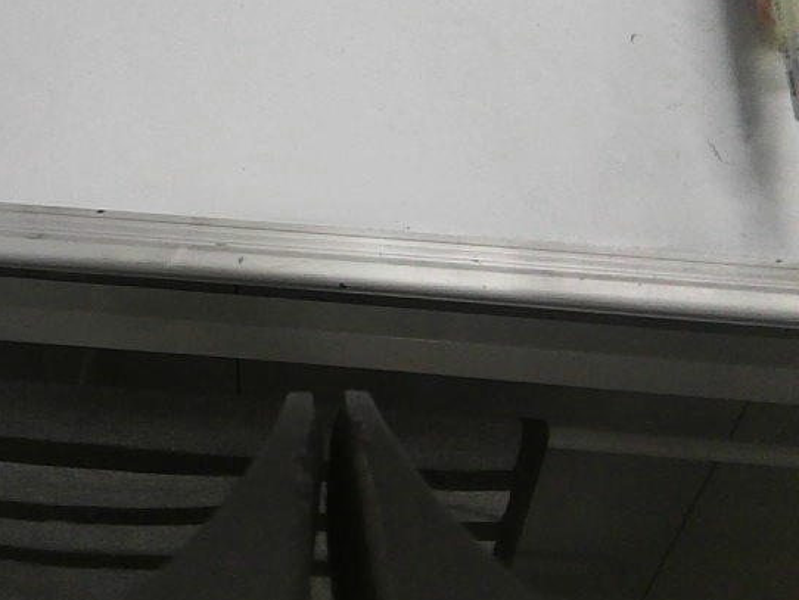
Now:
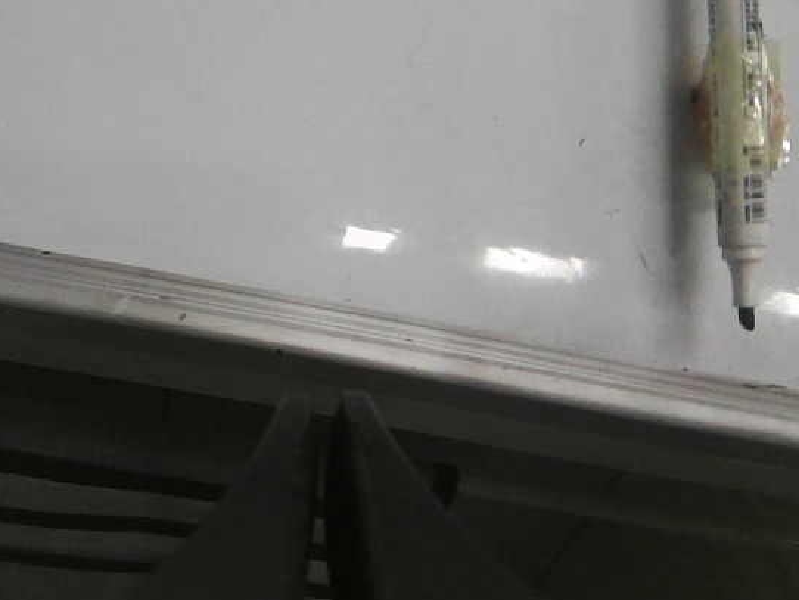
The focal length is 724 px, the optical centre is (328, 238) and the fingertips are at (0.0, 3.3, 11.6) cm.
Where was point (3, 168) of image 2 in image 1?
[51, 135]
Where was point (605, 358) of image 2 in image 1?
[689, 258]
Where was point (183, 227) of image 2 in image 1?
[232, 172]
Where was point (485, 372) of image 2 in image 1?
[561, 284]
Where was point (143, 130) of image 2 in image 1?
[183, 81]
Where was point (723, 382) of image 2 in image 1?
out of view
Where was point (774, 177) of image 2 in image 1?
out of view
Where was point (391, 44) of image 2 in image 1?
out of view
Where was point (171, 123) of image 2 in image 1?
[209, 71]
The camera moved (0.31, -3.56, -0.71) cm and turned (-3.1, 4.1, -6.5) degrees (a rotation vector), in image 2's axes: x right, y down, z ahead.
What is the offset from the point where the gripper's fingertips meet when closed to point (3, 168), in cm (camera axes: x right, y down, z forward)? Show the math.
Match in image 1: (51, 135)
Lens distortion: small
Corrected for the turn = (51, 135) rotated by (3.1, -4.1, 6.5) degrees = (3, 56)
Disparity in y = 56 - 168 = -112 px
Pixels from centre = 56 - 238 = -182 px
Depth = (focal length * move down - pixels from centre * move ahead) / disparity = (724 * (-3.56) - (-182) * (-0.71)) / (-112) = (-2577.44 - 129.22) / (-112) = -2706.66 / (-112) = 24.2 cm
Right of the camera ≈ -10.7 cm
Down from the camera ≈ -2.3 cm
Offset = (right, down, depth) - fingertips = (-10.7, -2.3, 24.2) - (0.0, 3.3, 11.6) = (-10.7, -5.6, 12.6) cm
Between the fingers? no
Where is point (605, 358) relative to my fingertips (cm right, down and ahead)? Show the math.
Match in image 1: (689, 258)
Lens distortion: small
Corrected for the turn = (689, 258) rotated by (3.1, -4.1, 6.5) degrees = (624, 255)
Disparity in y = 255 - 358 = -103 px
Pixels from centre = 255 - 238 = 17 px
Depth = (focal length * move down - pixels from centre * move ahead) / disparity = (724 * (-3.56) - 17 * (-0.71)) / (-103) = (-2577.44 - (-12.07)) / (-103) = -2565.37 / (-103) = 24.9 cm
Right of the camera = (x - centre x) * depth / focal length = (605 - 328) * 24.9 / 724 = 9.5 cm
Down from the camera = (y - centre y) * depth / focal length = (358 - 238) * 24.9 / 724 = 4.1 cm
Offset = (right, down, depth) - fingertips = (9.5, 4.1, 24.9) - (0.0, 3.3, 11.6) = (9.5, 0.8, 13.3) cm
Between the fingers? no
